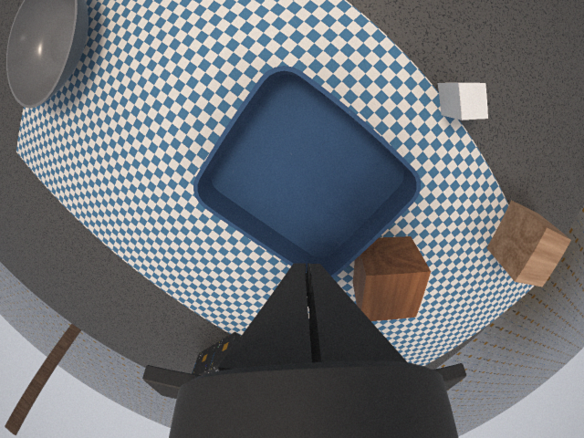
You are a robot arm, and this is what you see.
So how far away from us is the bowl seen at (53, 53) in this picture? In cm, please. A rough figure will do. Tell me briefly.
Answer:
I'd say 15 cm.
the depth at point (273, 179)? In cm, please. A rough figure will do. Tell me briefly.
Answer:
Approximately 21 cm.
What distance is the tray seen at (305, 174) from the camera at? In cm, please. A rough figure will do. Tell me briefly.
Answer:
Its depth is about 21 cm.
Could you estimate how far the cube seen at (391, 279) is from the camera? In cm, please. A rough figure will do. Tell me briefly.
Answer:
Roughly 19 cm.
Please compute the straight-line distance between the block seen at (464, 100) and the tray seen at (305, 174). In cm, please. A rough figure will do. Tell me briefly.
Answer:
Best guess: 14 cm.
